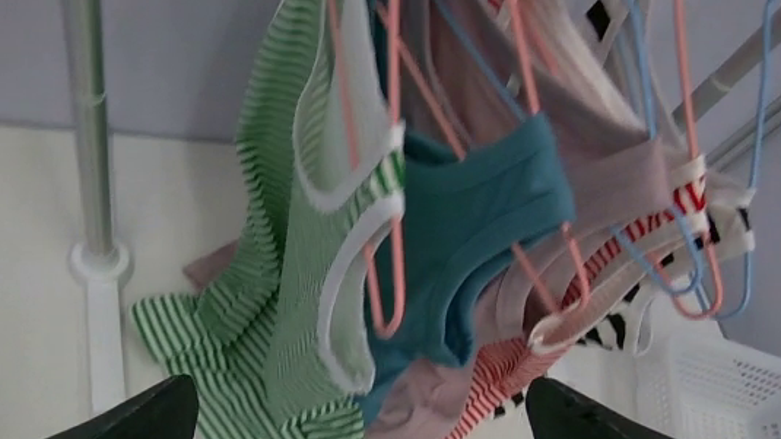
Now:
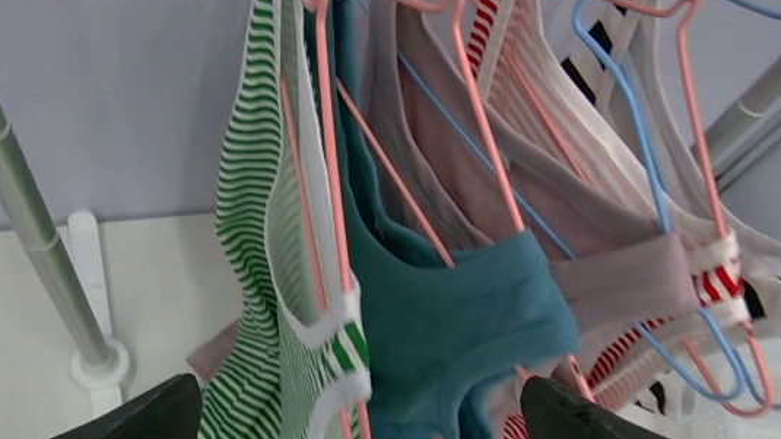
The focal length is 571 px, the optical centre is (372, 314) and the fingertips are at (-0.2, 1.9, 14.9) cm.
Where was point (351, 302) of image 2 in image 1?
[395, 135]
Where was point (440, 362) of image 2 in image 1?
[437, 262]
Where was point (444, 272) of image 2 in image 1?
[456, 164]
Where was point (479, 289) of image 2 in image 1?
[490, 172]
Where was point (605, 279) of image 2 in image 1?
[592, 184]
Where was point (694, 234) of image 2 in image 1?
[669, 160]
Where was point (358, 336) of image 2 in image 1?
[398, 165]
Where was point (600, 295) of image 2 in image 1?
[586, 200]
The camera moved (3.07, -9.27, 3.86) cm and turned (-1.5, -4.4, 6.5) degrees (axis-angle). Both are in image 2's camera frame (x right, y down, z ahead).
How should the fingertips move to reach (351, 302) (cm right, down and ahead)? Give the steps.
Match in image 1: (395, 135)
Lens distortion: small
With the camera's turn undone = (395, 135) rotated by (1.5, 4.4, -6.5) degrees = (418, 114)
Disparity in y = 114 - 302 = -188 px
Pixels from centre = 114 - 314 = -200 px
Depth = (focal length · move down - pixels from centre · move ahead) / disparity = (571 · (-9.27) - (-200) · 3.86) / (-188) = (-5293.17 - (-772)) / (-188) = -4521.17 / (-188) = 24.0 cm
Right of the camera = (x - centre x) · depth / focal length = (351 - 372) · 24.0 / 571 = -0.9 cm
Down from the camera = (y - centre y) · depth / focal length = (302 - 314) · 24.0 / 571 = -0.5 cm
Offset = (right, down, depth) - fingertips = (-0.9, -0.5, 24.0) - (-0.2, 1.9, 14.9) = (-0.7, -2.4, 9.1) cm
Would the fingertips close on that exact spot? no
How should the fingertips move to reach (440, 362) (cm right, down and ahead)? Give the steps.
Match in image 1: (437, 262)
Lens distortion: small
With the camera's turn undone = (437, 262) rotated by (1.5, 4.4, -6.5) degrees = (475, 237)
Disparity in y = 237 - 362 = -125 px
Pixels from centre = 237 - 314 = -77 px
Depth = (focal length · move down - pixels from centre · move ahead) / disparity = (571 · (-9.27) - (-77) · 3.86) / (-125) = (-5293.17 - (-297.22)) / (-125) = -4995.95 / (-125) = 40.0 cm
Right of the camera = (x - centre x) · depth / focal length = (440 - 372) · 40.0 / 571 = 4.8 cm
Down from the camera = (y - centre y) · depth / focal length = (362 - 314) · 40.0 / 571 = 3.4 cm
Offset = (right, down, depth) - fingertips = (4.8, 3.4, 40.0) - (-0.2, 1.9, 14.9) = (5.0, 1.5, 25.1) cm
Would the fingertips close on that exact spot? no
